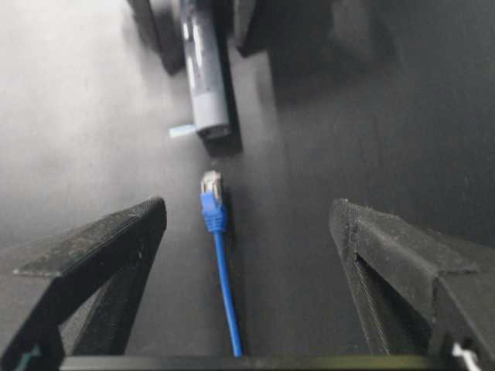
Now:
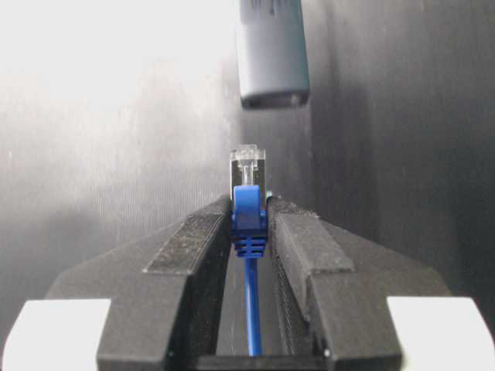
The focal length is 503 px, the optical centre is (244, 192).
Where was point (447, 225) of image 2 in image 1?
[313, 130]
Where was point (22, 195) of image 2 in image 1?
[17, 145]
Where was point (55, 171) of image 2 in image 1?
[39, 126]
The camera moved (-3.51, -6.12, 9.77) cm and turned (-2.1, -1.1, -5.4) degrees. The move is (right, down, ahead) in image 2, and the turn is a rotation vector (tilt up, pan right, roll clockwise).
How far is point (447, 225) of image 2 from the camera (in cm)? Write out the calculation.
In image 1: (313, 130)
Lens distortion: small
With the camera's turn undone = (313, 130) rotated by (2.1, 1.1, 5.4) degrees = (330, 118)
Shift in x = 330 - 447 = -117 px
Pixels from centre = 330 - 244 = 86 px
Depth = (focal length × move right - pixels from centre × move ahead) / shift = (503 × (-3.51) - 86 × 9.77) / (-117) = (-1765.53 - 840.22) / (-117) = -2605.75 / (-117) = 22.3 cm
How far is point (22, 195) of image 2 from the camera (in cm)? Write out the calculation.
In image 1: (17, 145)
Lens distortion: small
With the camera's turn undone = (17, 145) rotated by (2.1, 1.1, 5.4) degrees = (34, 106)
Shift in y = 106 - 195 = -89 px
Pixels from centre = 106 - 192 = -86 px
Depth = (focal length × move down - pixels from centre × move ahead) / shift = (503 × (-6.12) - (-86) × 9.77) / (-89) = (-3078.36 - (-840.22)) / (-89) = -2238.14 / (-89) = 25.1 cm
